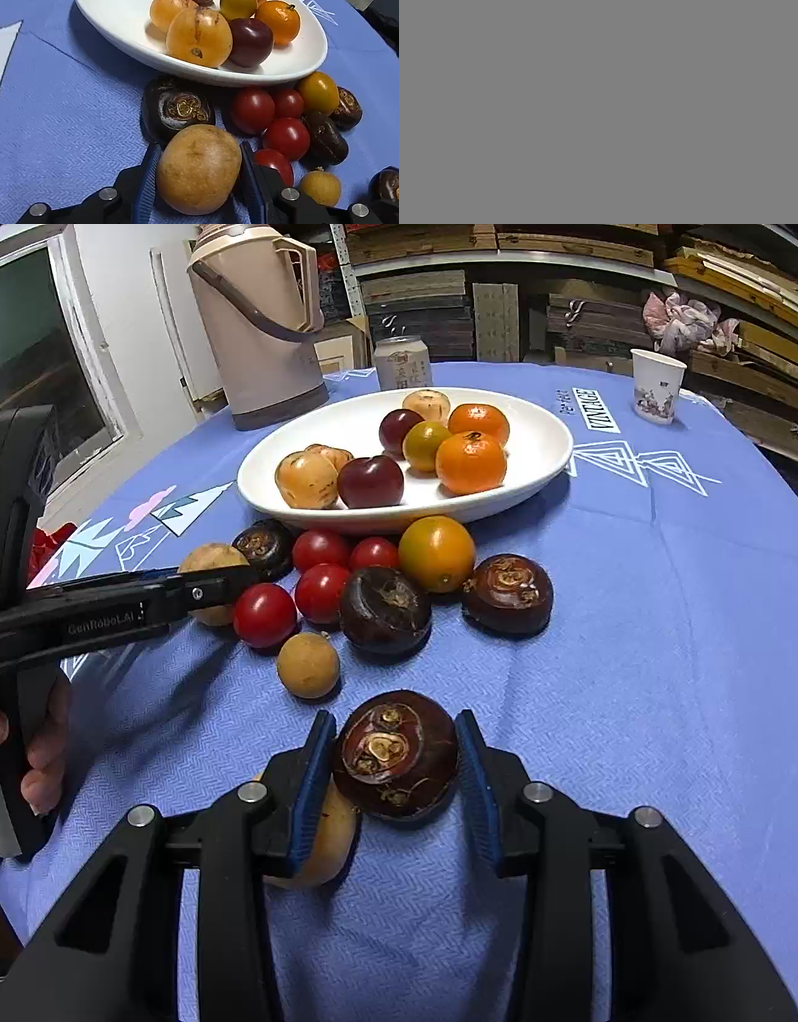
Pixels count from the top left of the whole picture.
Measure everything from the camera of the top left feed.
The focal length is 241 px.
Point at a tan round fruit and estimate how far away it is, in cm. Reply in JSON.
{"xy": [199, 170], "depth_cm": 9.4}
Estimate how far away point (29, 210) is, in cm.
6.0
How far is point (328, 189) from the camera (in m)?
0.120
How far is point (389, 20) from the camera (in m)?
0.869
